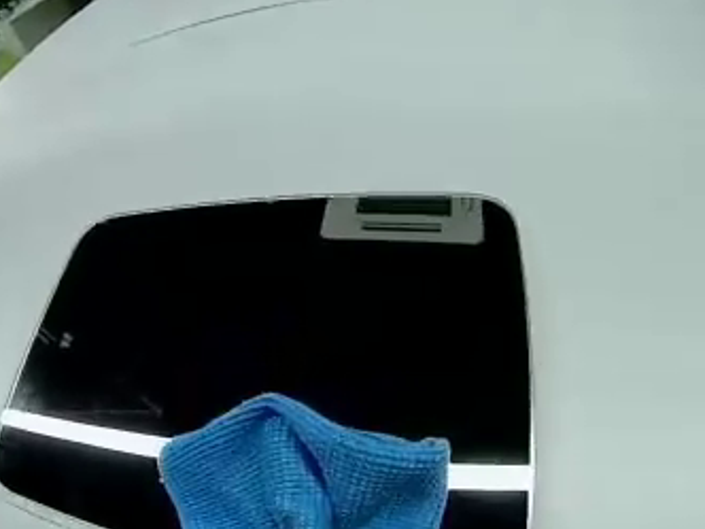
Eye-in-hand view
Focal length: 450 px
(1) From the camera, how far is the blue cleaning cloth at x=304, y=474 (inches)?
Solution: 3.9 in
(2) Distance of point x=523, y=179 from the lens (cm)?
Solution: 20.8 cm
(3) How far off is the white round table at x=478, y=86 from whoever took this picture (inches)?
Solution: 10.6 in
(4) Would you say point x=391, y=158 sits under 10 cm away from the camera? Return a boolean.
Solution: False
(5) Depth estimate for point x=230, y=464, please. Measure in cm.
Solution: 10.8 cm
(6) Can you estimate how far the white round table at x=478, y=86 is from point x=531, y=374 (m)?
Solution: 0.201 m
